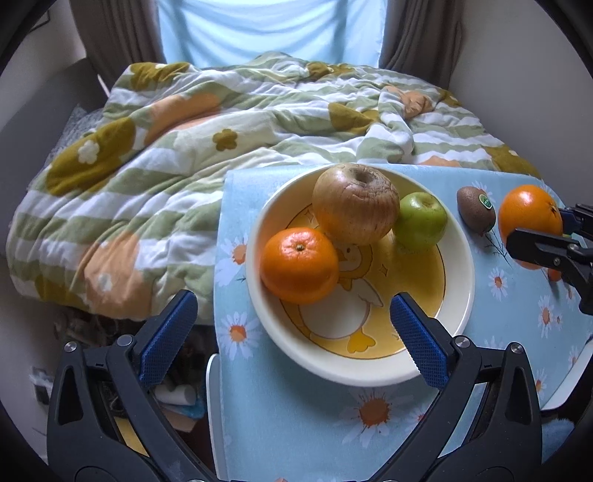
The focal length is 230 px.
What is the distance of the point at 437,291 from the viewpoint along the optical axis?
0.17m

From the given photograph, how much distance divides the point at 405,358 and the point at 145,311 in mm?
489

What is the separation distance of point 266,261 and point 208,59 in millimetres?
1412

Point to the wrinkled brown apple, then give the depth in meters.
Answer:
[354,203], 0.154 meters

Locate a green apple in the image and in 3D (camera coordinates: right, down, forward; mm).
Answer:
(419, 220), at (101, -6, 166)

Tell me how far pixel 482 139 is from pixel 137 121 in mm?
1159

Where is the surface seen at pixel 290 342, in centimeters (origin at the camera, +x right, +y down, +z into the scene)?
(-0.3, 7.5, 13.5)

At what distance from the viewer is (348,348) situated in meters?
0.15

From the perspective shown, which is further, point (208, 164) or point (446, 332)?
point (208, 164)

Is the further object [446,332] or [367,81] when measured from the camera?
[367,81]

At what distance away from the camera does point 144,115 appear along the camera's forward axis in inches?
19.65

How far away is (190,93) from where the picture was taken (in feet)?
1.81

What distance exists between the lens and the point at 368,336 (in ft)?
0.52

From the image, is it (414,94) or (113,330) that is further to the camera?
(414,94)

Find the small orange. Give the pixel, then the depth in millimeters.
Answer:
(298, 265), 145 millimeters

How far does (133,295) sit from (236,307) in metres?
0.35

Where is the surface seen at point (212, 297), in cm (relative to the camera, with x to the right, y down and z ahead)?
(-13.8, 11.8, 35.1)

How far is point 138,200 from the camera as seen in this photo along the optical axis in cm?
46.5

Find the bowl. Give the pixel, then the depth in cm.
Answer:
(459, 281), 16.1 cm

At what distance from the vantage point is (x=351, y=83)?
779 millimetres

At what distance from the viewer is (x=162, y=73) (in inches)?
22.82
